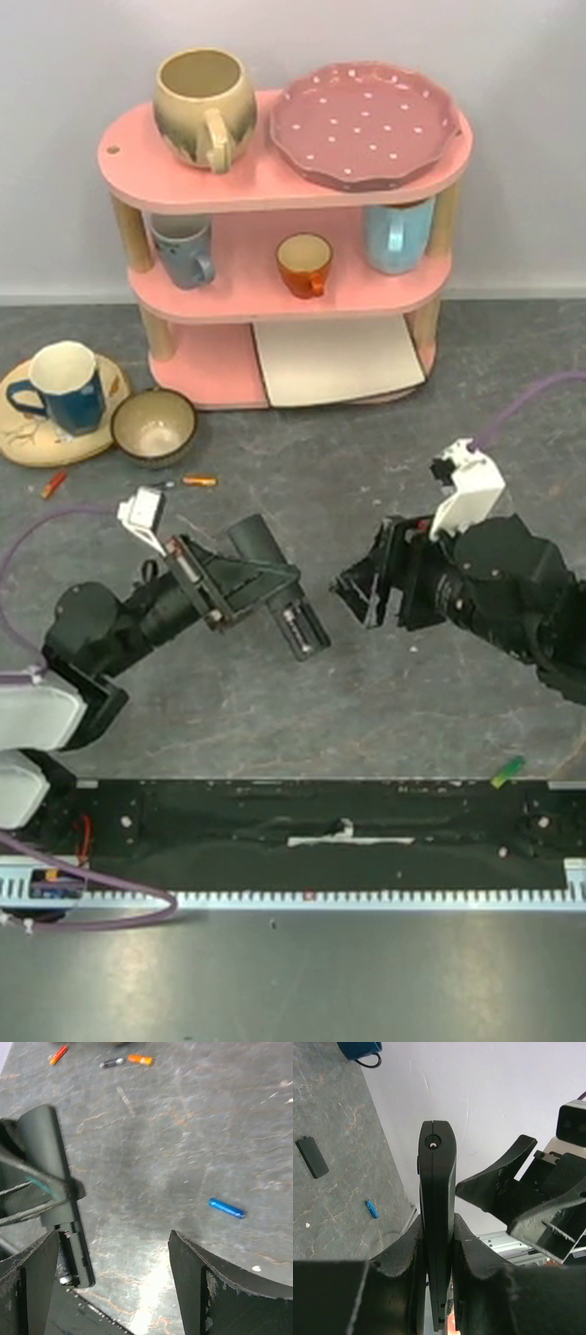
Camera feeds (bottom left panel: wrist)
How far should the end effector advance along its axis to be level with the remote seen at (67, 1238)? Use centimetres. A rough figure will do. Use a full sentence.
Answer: Along where the gripper points, the separation between its tips and the remote seen at (67, 1238) is 3 cm.
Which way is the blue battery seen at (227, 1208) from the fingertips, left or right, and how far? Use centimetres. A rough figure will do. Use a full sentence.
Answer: The horizontal offset in the image from the tool tip to the blue battery seen at (227, 1208) is 14 cm to the right.
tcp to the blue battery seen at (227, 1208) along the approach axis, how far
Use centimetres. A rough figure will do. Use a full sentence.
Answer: The approach-axis offset between the TCP and the blue battery seen at (227, 1208) is 12 cm.
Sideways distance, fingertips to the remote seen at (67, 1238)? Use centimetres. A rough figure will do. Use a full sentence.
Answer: The side offset from the fingertips to the remote seen at (67, 1238) works out to 4 cm to the left.
